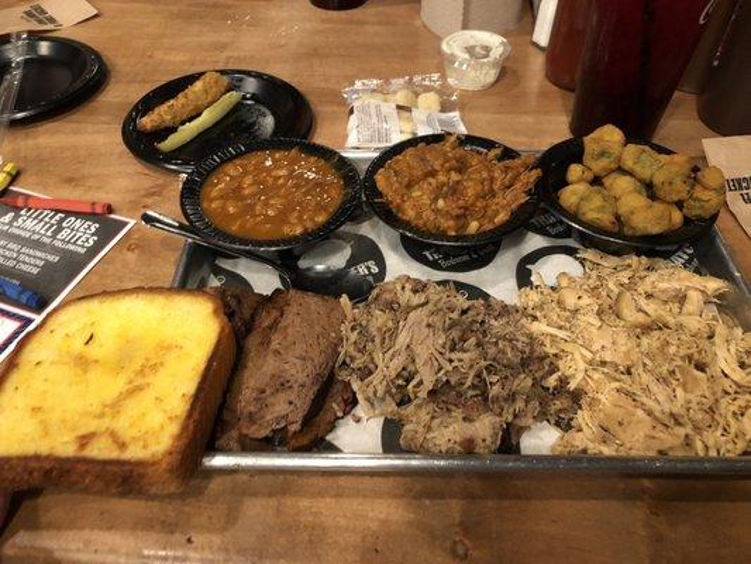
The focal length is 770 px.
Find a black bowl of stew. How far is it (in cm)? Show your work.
Position in the image: (271, 193)
Opposite edges: (181, 202), (358, 186)
Span in pixels = sqrt((358 - 181)**2 + (202 - 186)**2) = 178 px
True span ~ 12.4 cm
Depth = focal length * true span / span in pixels = 770 * 12.4 / 178 = 53.6 cm
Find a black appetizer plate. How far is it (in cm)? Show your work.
Position in the image: (233, 129)
Opposite edges: (123, 140), (306, 102)
Span in pixels = sqrt((306 - 123)**2 + (140 - 102)**2) = 187 px
True span ~ 15.8 cm
Depth = focal length * true span / span in pixels = 770 * 15.8 / 187 = 65.1 cm
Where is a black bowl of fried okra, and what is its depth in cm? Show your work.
Position in the image: (629, 192)
Opposite edges: (543, 174), (717, 212)
Span in pixels = sqrt((717 - 543)**2 + (212 - 174)**2) = 178 px
True span ~ 12.0 cm
Depth = focal length * true span / span in pixels = 770 * 12.0 / 178 = 51.9 cm
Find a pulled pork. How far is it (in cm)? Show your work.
Position in the image: (448, 367)
Opposite edges: (344, 327), (572, 415)
Span in pixels = sqrt((572 - 344)**2 + (415 - 327)**2) = 244 px
True span ~ 14.1 cm
Depth = focal length * true span / span in pixels = 770 * 14.1 / 244 = 44.5 cm
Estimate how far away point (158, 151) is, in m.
0.609
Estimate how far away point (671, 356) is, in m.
0.450
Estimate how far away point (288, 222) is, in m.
0.518
